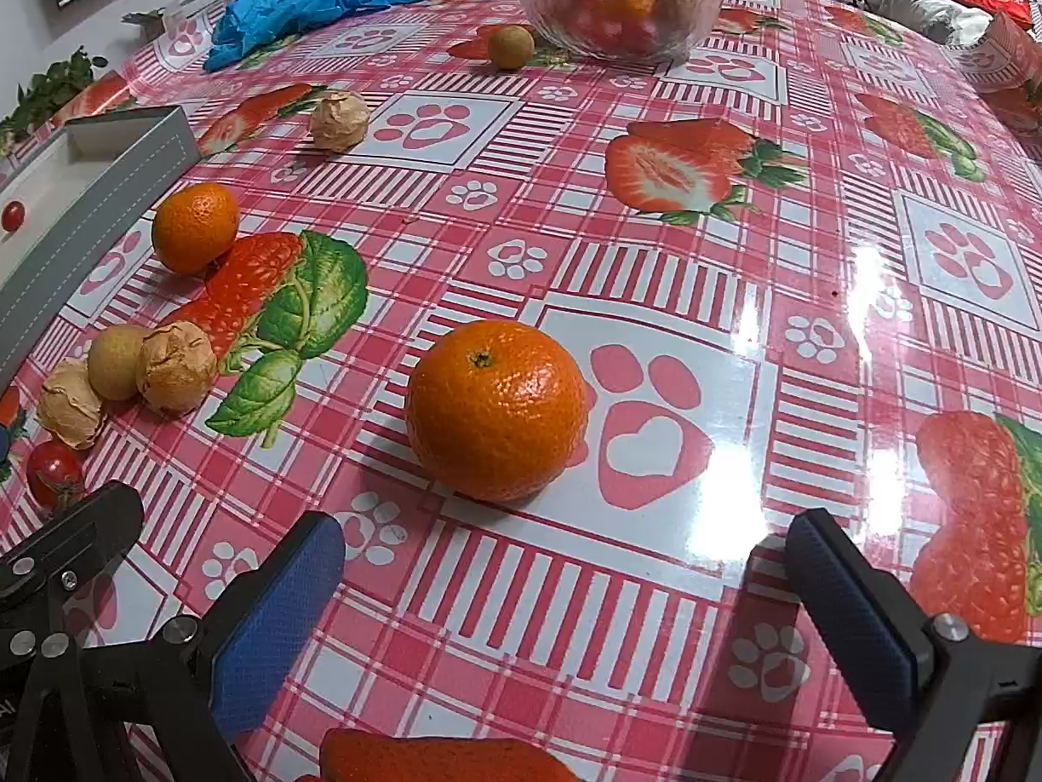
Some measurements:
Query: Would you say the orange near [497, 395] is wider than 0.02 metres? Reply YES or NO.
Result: YES
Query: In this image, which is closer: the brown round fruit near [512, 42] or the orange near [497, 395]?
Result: The orange
